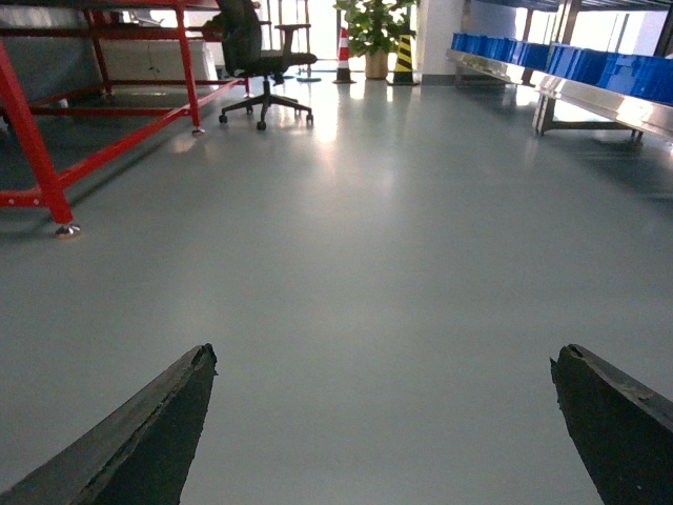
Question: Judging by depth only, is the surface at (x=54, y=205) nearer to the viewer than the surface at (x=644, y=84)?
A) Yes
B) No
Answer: A) Yes

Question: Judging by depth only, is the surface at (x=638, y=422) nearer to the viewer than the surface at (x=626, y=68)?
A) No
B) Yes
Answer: B) Yes

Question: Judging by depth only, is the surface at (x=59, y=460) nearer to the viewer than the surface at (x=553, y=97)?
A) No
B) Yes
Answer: B) Yes

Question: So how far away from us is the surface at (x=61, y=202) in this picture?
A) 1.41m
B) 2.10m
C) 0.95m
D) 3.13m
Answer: A) 1.41m

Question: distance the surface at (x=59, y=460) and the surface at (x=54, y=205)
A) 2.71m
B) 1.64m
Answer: B) 1.64m

